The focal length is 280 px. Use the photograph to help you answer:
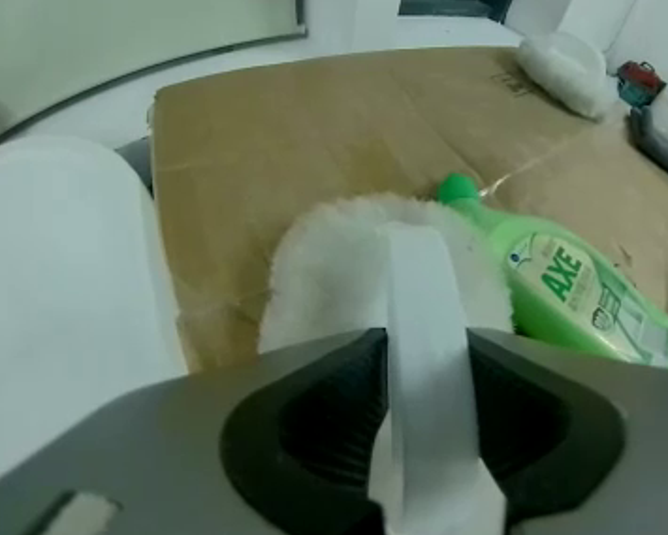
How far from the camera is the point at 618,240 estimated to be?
0.604 ft

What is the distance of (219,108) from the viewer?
0.790 feet

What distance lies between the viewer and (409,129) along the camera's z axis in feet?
0.776

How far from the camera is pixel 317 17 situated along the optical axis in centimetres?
43.6

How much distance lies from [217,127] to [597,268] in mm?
314

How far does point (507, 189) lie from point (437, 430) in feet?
0.684

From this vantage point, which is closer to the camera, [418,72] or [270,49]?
[418,72]

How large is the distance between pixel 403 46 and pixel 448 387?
2.414ft

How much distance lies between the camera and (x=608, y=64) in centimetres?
100.2

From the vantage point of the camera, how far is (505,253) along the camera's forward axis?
146mm

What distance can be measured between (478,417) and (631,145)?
46.1cm

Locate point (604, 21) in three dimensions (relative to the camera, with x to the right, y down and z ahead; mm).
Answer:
(1219, -1136, 598)

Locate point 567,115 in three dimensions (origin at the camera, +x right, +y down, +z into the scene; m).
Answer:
(0.307, -0.196, 0.257)

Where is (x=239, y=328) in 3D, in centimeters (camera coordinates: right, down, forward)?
(-5.3, 3.5, 16.8)

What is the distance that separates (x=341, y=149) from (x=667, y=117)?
1.976 metres

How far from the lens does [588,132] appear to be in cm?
24.4

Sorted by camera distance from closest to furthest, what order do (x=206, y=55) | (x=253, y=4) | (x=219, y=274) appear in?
(x=219, y=274) < (x=253, y=4) < (x=206, y=55)

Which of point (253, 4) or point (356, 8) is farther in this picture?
point (253, 4)

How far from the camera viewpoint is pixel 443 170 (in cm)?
21.7

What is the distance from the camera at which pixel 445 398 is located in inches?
3.34

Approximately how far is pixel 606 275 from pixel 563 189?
12.4cm

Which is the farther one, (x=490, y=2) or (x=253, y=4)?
(x=490, y=2)

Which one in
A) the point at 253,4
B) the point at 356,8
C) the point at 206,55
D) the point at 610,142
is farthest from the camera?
the point at 206,55
